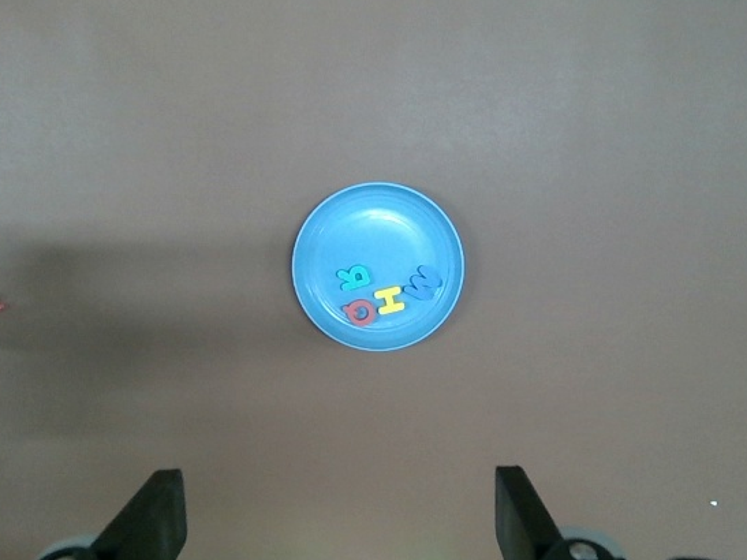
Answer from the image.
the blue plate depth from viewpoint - 62 cm
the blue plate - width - 20 cm
